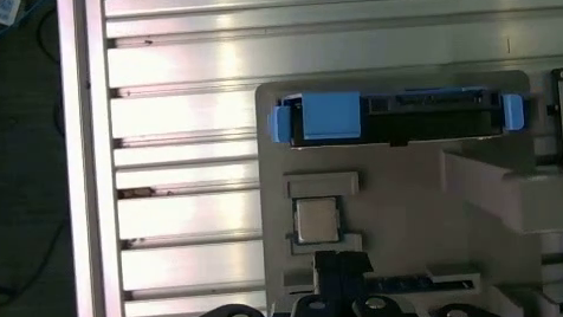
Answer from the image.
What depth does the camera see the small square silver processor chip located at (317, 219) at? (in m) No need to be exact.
Roughly 0.35 m from the viewpoint.
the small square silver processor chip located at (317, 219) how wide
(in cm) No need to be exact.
3 cm
